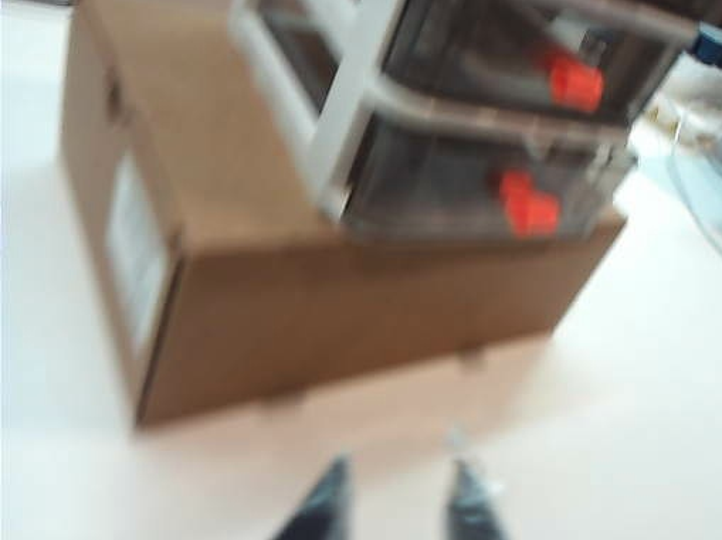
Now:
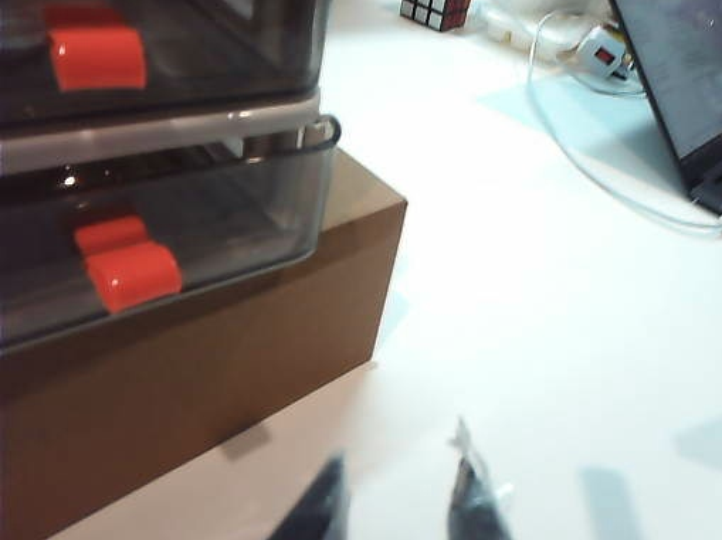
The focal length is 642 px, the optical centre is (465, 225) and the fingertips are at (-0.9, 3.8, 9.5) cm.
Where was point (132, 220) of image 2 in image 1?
[523, 183]
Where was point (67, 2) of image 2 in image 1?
[555, 46]
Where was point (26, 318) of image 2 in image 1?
[458, 222]
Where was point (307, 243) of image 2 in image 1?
[585, 229]
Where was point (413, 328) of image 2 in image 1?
[581, 322]
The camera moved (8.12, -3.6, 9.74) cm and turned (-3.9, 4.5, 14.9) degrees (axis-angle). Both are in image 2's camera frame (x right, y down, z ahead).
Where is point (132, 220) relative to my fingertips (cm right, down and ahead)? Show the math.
In image 1: (523, 183)
Lens distortion: small
With the camera's turn undone = (523, 183) rotated by (3.9, -4.5, -14.9) degrees = (455, 132)
Disparity in x = 455 - 132 = 323 px
Pixels from centre = 455 - 465 = -10 px
Depth = (focal length * move right - pixels from centre * move ahead) / disparity = (642 * 8.12 - (-10) * 9.74) / 323 = (5213.04 - (-97.4)) / 323 = 5310.44 / 323 = 16.4 cm
Right of the camera = (x - centre x) * depth / focal length = (132 - 465) * 16.4 / 642 = -8.5 cm
Down from the camera = (y - centre y) * depth / focal length = (220 - 225) * 16.4 / 642 = -0.1 cm
Offset = (right, down, depth) - fingertips = (-8.5, -0.1, 16.4) - (-0.9, 3.8, 9.5) = (-7.6, -3.9, 6.9) cm
Between the fingers? no
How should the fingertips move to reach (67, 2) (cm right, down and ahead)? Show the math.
In image 1: (555, 46)
Lens distortion: small
With the camera's turn undone = (555, 46) rotated by (3.9, -4.5, -14.9) degrees = (451, -12)
Disparity in x = 451 - 67 = 384 px
Pixels from centre = 451 - 465 = -14 px
Depth = (focal length * move right - pixels from centre * move ahead) / disparity = (642 * 8.12 - (-14) * 9.74) / 384 = (5213.04 - (-136.36)) / 384 = 5349.4 / 384 = 13.9 cm
Right of the camera = (x - centre x) * depth / focal length = (67 - 465) * 13.9 / 642 = -8.6 cm
Down from the camera = (y - centre y) * depth / focal length = (2 - 225) * 13.9 / 642 = -4.8 cm
Offset = (right, down, depth) - fingertips = (-8.6, -4.8, 13.9) - (-0.9, 3.8, 9.5) = (-7.7, -8.6, 4.4) cm
Between the fingers? no
